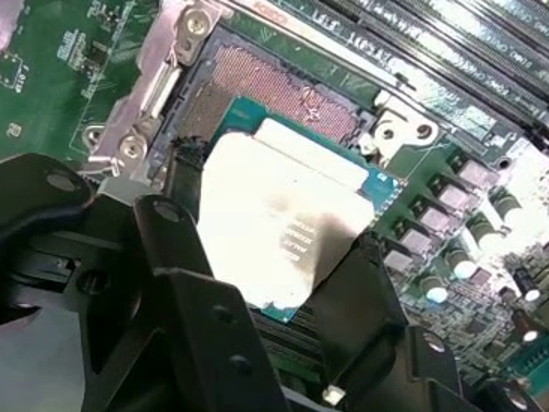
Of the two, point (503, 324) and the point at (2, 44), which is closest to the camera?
The point at (2, 44).
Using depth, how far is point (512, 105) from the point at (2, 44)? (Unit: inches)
6.0 inches.
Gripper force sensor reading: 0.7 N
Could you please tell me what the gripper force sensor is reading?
0.7 N
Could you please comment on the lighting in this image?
The lighting is bright, with overexposed glare on the processor's metal top and on the right side of the board.
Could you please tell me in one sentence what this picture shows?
A black robotic gripper is holding a processor with a shiny metal lid near an open socket on a green circuit board.
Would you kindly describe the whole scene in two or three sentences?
The view looks down on a green motherboard with an open processor socket framed by metal hardware. Black gripper fingers reach in from the bottom and hold a processor with a bright metal top and a blue-green edge. Long memory slots run across the upper right, and rows of small electronic components sit on the right side.
